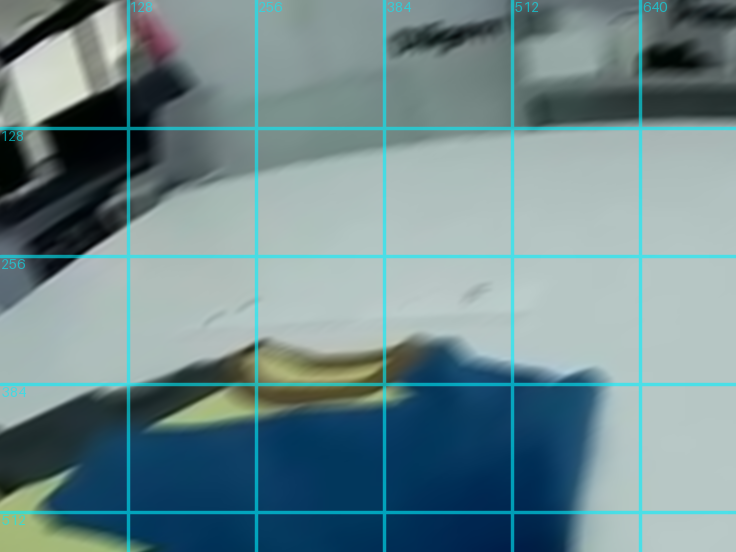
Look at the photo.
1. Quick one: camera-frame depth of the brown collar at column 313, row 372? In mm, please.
363 mm
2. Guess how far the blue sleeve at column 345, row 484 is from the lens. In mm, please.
256 mm
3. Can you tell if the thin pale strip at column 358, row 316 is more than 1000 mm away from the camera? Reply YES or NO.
NO
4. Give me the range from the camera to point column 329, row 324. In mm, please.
428 mm
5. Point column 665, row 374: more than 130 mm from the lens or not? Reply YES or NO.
YES
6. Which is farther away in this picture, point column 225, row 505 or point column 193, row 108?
Point column 193, row 108
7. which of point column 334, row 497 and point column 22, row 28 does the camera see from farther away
Point column 22, row 28
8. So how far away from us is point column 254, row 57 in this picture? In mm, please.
2449 mm
